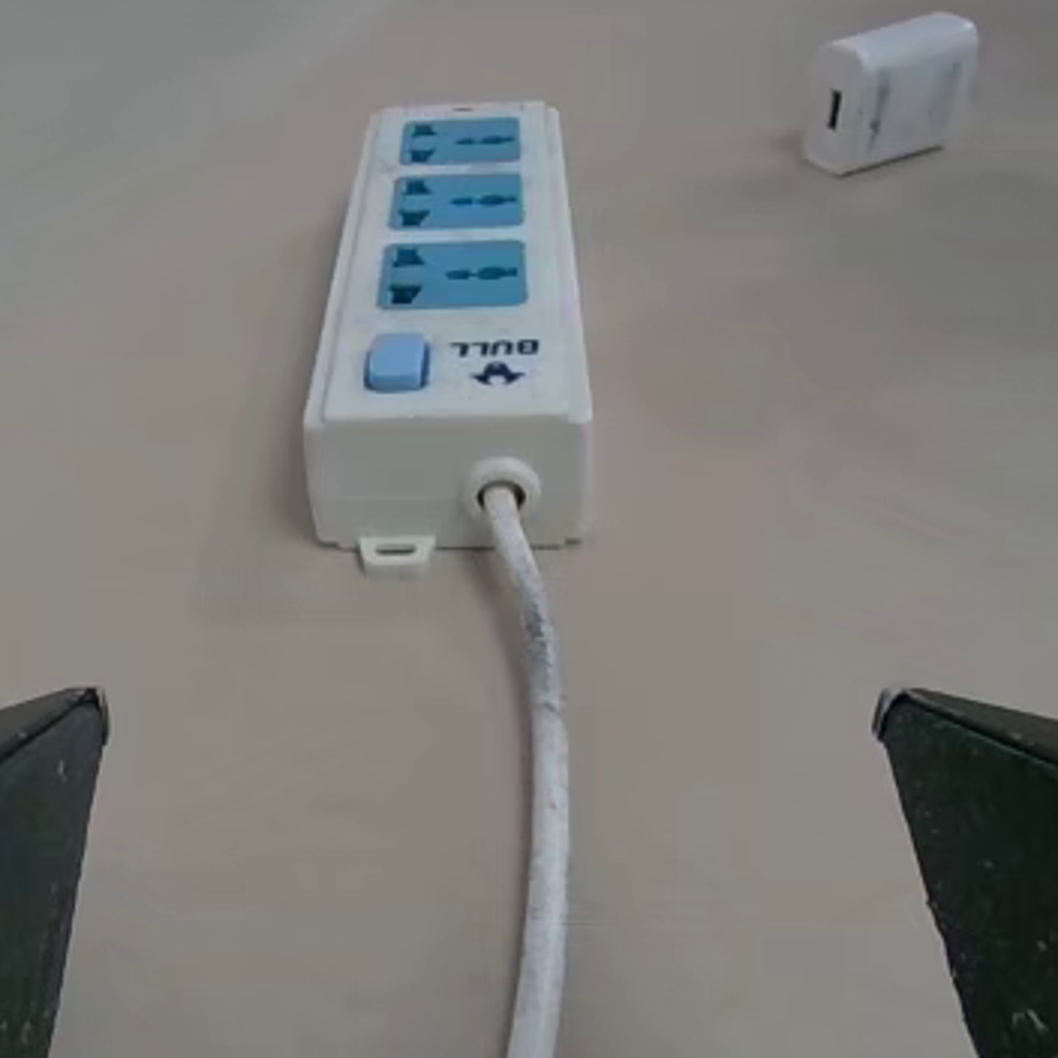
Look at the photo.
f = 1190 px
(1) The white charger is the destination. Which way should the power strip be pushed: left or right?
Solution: Right.
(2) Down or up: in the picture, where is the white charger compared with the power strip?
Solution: Up.
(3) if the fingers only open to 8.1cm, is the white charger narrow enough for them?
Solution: Yep.
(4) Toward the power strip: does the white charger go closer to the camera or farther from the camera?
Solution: Closer.
